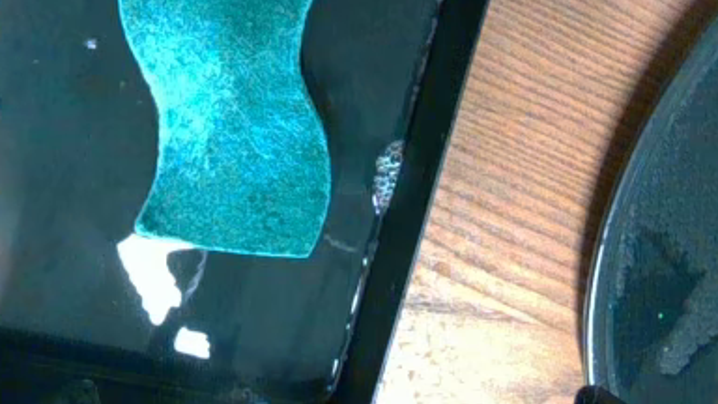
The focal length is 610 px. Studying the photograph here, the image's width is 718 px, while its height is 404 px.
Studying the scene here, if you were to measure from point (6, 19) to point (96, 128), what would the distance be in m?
0.049

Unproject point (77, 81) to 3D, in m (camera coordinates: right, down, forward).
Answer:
(-0.106, -0.045, 0.223)

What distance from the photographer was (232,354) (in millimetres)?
258

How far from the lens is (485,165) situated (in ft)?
0.839

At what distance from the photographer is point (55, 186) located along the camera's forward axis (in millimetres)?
231

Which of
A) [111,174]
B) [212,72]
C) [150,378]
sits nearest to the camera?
[212,72]

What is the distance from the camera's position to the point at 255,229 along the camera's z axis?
0.220 metres

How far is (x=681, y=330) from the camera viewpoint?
0.282m

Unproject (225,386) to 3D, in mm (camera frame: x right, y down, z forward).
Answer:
(-58, 80, 260)

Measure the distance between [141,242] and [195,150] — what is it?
0.053 meters

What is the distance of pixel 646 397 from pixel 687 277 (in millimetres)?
60

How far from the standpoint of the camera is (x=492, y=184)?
25.8 centimetres

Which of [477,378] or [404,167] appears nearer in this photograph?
[404,167]

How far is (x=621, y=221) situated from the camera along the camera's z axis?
0.260m

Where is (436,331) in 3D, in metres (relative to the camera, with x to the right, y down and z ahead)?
(0.034, 0.058, 0.272)

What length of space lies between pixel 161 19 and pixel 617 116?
18.6cm

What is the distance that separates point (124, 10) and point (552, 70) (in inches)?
6.55

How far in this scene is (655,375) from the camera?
286 mm

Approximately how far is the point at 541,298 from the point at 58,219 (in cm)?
20.7

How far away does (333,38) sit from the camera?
231 mm

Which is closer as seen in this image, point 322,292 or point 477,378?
point 322,292

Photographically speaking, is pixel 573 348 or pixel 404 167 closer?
pixel 404 167

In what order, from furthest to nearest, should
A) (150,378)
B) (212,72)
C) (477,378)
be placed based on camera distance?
(477,378) > (150,378) > (212,72)
